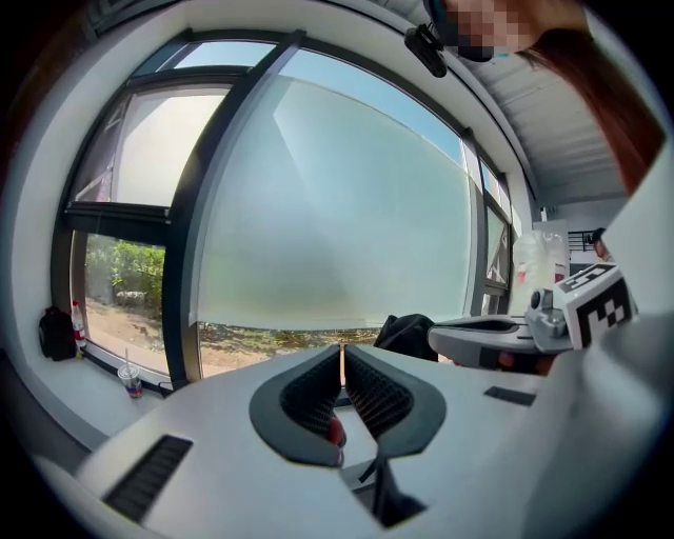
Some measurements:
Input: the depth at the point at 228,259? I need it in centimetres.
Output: 50.3 cm, roughly.
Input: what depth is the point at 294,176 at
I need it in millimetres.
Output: Close to 575 mm.
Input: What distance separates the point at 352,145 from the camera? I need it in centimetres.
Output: Around 65.7 cm.
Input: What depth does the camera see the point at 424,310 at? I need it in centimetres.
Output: It's 83.9 cm away.
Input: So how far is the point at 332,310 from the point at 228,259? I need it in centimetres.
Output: approx 44.4 cm
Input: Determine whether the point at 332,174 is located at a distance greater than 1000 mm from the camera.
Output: no
